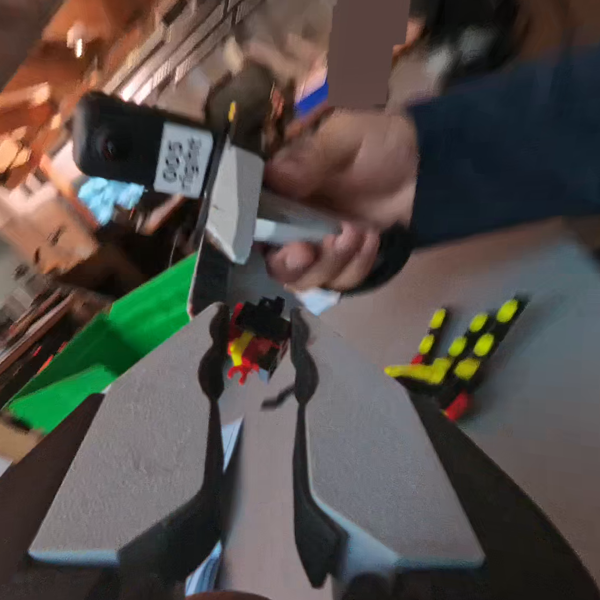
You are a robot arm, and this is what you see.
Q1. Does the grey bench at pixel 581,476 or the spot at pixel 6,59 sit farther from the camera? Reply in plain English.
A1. Out of the grey bench at pixel 581,476 and the spot at pixel 6,59, the one further from the camera is the spot at pixel 6,59.

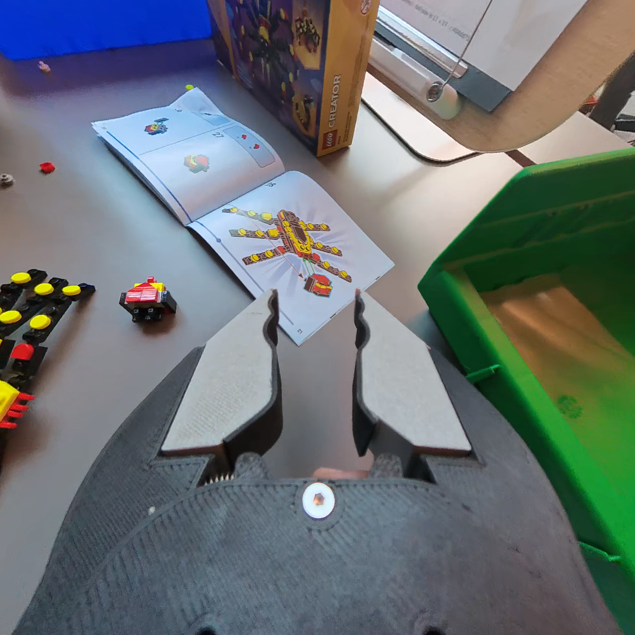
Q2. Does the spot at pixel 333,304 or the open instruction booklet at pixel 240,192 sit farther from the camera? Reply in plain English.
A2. Out of the spot at pixel 333,304 and the open instruction booklet at pixel 240,192, the one further from the camera is the open instruction booklet at pixel 240,192.

